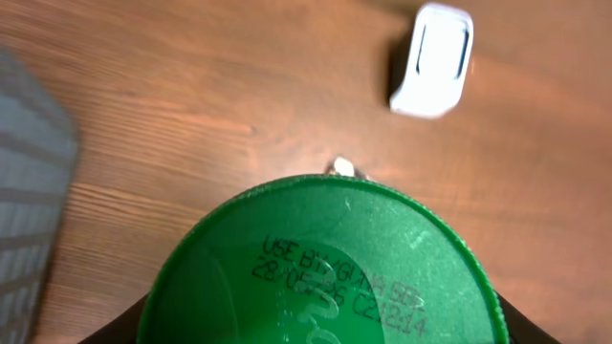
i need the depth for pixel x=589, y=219 53.7 centimetres
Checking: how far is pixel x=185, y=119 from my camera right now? 39.8 centimetres
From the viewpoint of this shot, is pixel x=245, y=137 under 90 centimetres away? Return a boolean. true
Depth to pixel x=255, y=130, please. 41.8 centimetres
